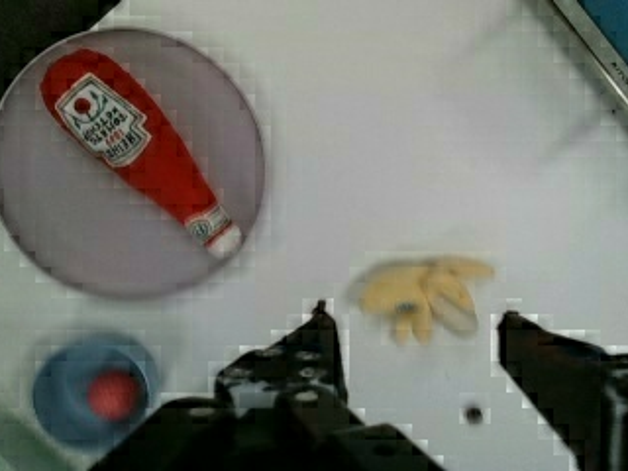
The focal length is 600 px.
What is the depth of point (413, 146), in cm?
58.2
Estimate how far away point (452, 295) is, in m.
0.574
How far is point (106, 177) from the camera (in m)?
0.574
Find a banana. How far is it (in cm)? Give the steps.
Location: (422, 293)
Edge pixels: (418, 259), (427, 341)
Apparent size = √((427 − 418)² + (341 − 259)²) = 82 px
Actual size ≈ 7.9 cm
Distance = focal length × actual size ÷ apparent size = 600 × 7.9 ÷ 82 = 57.8 cm
